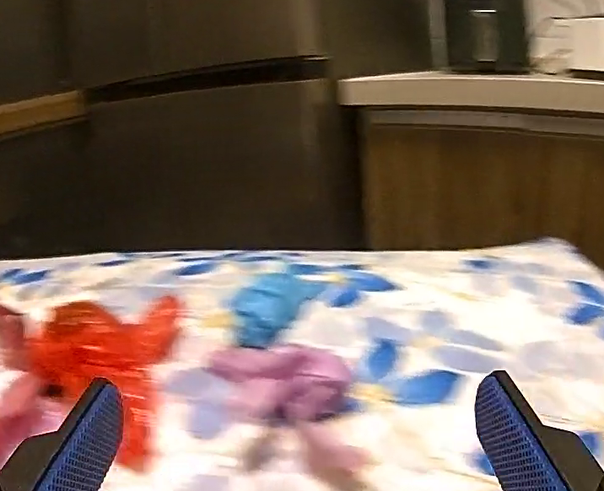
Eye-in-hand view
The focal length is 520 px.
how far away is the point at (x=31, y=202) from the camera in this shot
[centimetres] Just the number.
126.0
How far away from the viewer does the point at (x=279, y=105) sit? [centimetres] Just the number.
91.7
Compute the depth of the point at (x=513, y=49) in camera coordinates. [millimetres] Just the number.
1052
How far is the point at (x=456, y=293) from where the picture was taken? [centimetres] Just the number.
42.7
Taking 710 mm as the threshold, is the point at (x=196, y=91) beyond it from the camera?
Yes
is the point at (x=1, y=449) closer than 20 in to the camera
Yes
